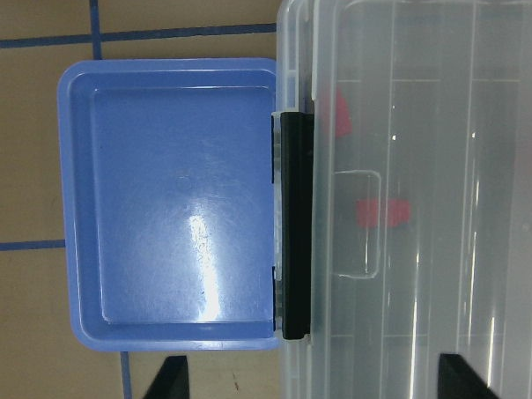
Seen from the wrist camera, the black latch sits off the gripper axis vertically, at 31 mm up.
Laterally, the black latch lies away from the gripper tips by 3 mm left.
